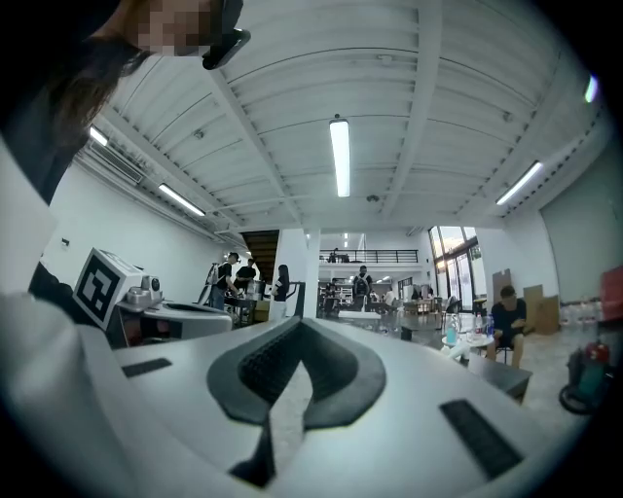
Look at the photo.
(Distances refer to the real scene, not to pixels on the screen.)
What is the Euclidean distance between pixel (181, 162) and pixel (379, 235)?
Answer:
Around 6.00 meters.
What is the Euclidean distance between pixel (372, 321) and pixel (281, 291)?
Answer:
Around 1.70 meters.
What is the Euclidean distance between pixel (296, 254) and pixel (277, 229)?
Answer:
Around 0.80 meters.
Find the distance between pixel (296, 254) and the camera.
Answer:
Somewhere near 3.76 meters.
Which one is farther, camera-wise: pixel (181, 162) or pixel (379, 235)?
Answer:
The more distant is pixel (379, 235).
